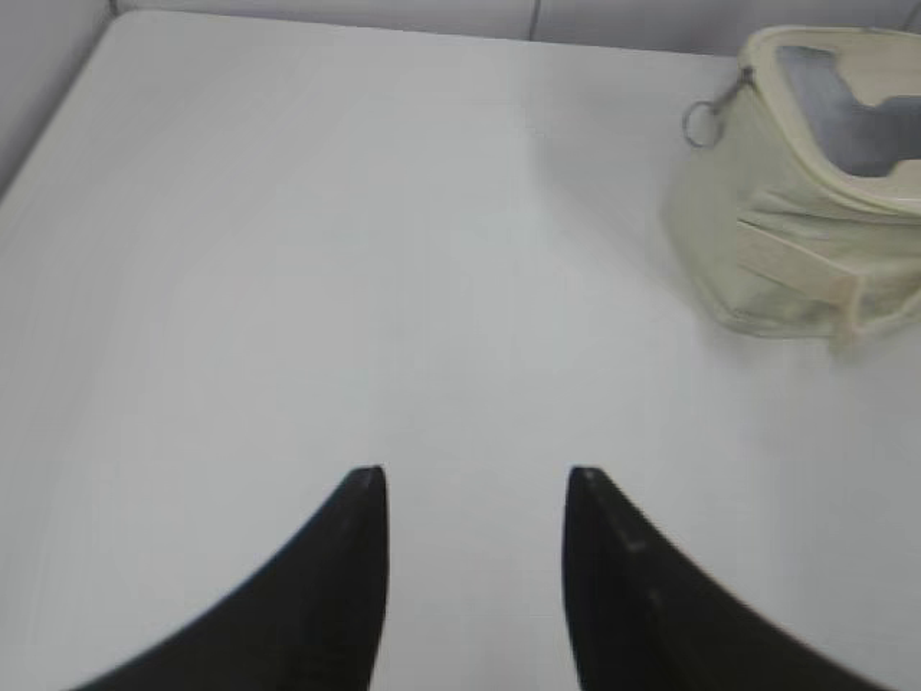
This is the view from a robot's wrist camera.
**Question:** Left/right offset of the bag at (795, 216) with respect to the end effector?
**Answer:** Estimate: 170 millimeters right.

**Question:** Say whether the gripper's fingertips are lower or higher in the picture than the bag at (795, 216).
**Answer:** The gripper's fingertips are lower in the picture.

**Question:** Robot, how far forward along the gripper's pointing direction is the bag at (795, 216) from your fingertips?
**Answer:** 266 millimeters along the approach axis.

